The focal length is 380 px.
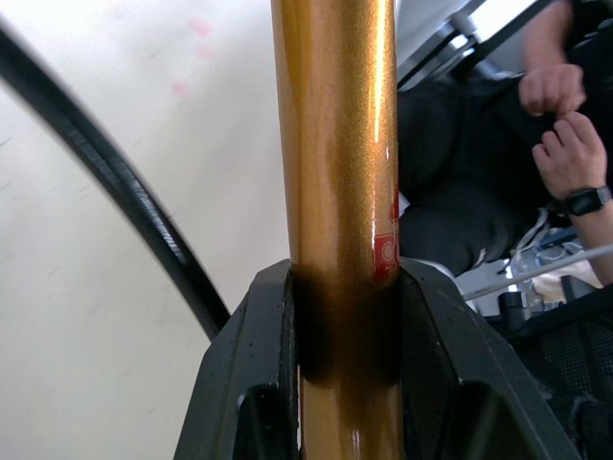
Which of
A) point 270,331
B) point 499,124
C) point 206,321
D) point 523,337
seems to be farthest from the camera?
point 499,124

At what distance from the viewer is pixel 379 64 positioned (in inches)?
3.02

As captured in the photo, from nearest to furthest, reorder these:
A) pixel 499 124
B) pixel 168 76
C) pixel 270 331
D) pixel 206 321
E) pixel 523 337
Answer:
pixel 270 331
pixel 206 321
pixel 168 76
pixel 523 337
pixel 499 124

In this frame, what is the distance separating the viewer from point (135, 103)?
0.531 ft

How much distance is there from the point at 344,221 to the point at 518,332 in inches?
21.69

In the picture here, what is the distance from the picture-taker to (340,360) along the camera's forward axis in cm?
8.3

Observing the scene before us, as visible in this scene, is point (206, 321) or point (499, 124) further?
point (499, 124)

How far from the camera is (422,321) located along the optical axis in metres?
0.07

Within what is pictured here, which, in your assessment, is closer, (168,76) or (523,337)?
(168,76)

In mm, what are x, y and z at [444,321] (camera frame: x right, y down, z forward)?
(25, 16, 66)

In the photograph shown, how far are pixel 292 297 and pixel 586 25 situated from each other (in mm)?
1034

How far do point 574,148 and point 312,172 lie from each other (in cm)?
73.8

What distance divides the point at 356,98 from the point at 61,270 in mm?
106

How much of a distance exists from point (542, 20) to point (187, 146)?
961mm

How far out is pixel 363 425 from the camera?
0.09 m

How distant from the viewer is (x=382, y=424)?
0.09 m

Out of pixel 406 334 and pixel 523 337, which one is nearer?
pixel 406 334

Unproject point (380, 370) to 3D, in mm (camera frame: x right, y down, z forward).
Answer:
(17, 31, 83)

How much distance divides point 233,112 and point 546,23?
3.002 feet

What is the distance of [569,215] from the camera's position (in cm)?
66.0

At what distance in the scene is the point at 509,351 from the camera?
0.06 m

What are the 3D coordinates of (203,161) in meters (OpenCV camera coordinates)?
(-0.045, -0.031, 0.171)

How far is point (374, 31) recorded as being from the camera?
0.247 ft
